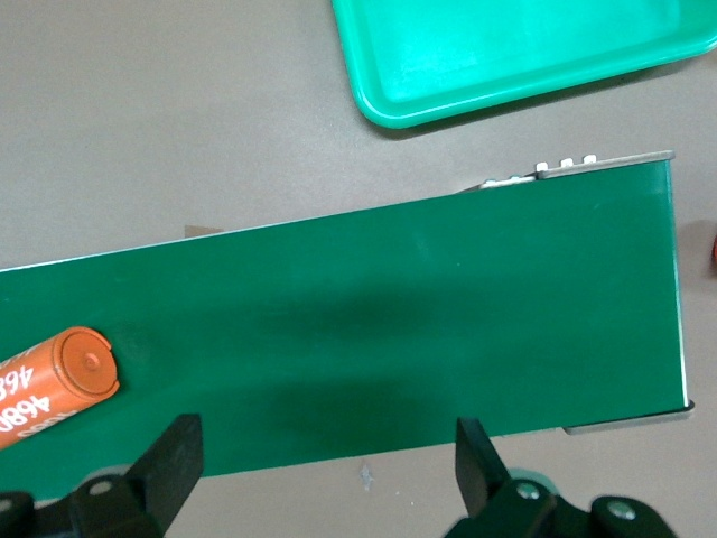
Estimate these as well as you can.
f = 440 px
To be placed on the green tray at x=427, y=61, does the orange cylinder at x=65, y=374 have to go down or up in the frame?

up

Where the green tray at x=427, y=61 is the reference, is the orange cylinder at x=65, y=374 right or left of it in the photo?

left

